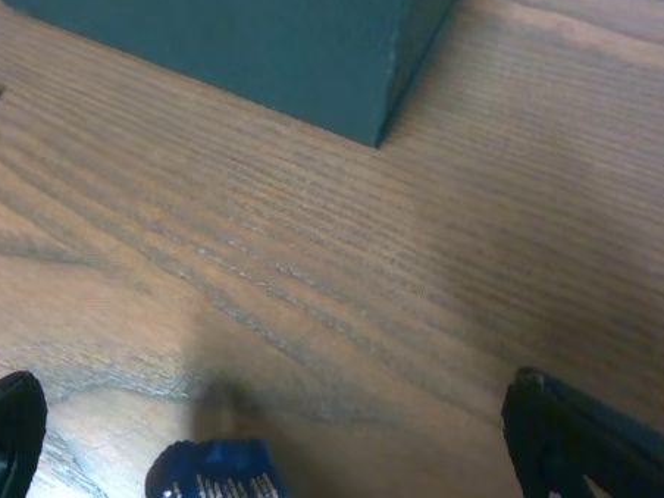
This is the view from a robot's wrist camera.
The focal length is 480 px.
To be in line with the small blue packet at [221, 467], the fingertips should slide 0.012 meters to the left.
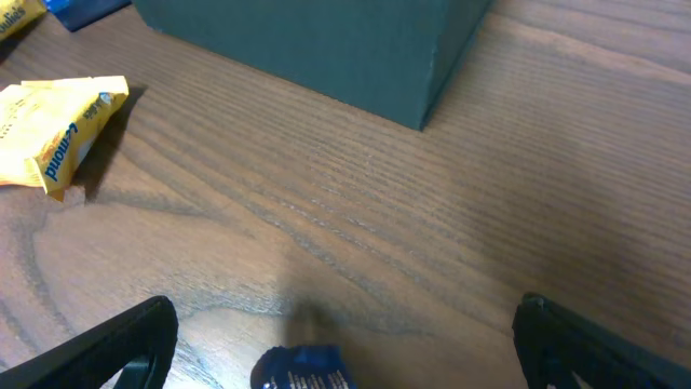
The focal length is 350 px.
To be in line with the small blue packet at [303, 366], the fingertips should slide 0.013 meters to the left.
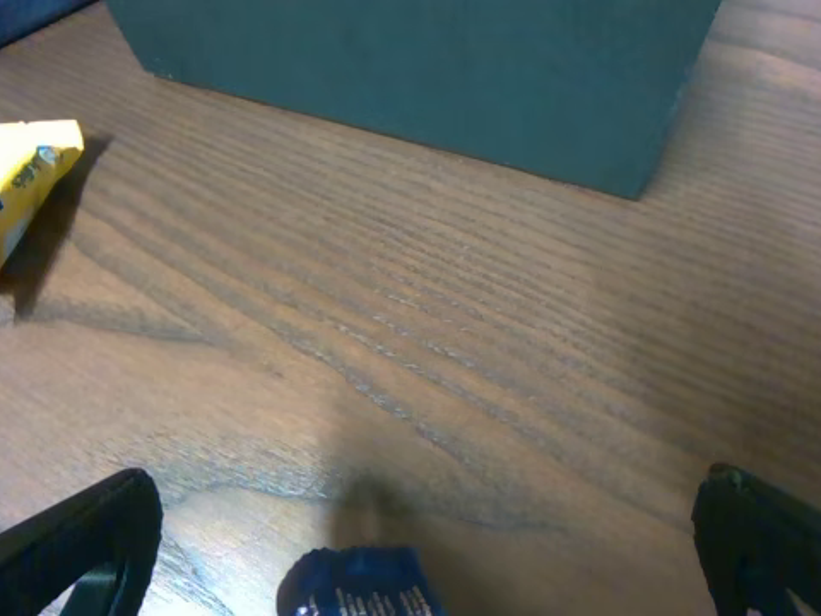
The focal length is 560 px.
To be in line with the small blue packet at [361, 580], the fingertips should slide 0.013 meters to the left.
